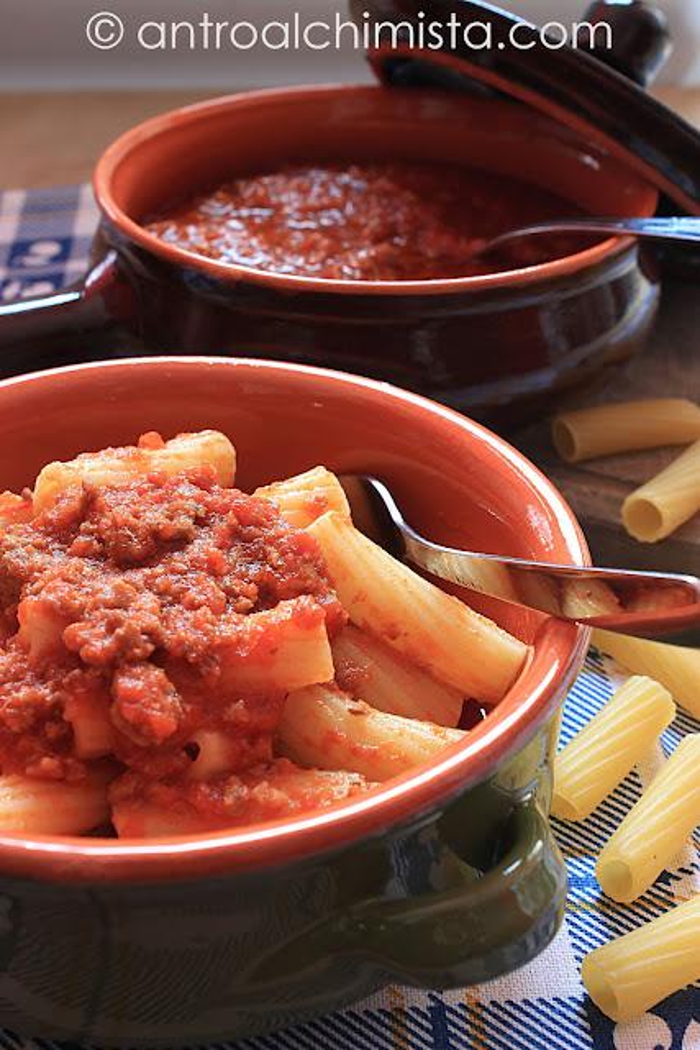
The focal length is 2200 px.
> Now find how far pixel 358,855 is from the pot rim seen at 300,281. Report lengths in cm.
19.8cm
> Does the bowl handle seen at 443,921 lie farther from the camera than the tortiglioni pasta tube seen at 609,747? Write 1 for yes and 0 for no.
0
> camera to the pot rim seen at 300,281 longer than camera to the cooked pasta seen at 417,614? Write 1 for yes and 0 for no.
1
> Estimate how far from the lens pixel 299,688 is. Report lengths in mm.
425mm
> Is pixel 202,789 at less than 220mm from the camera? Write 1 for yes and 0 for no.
0
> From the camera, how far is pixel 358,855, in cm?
38.9cm
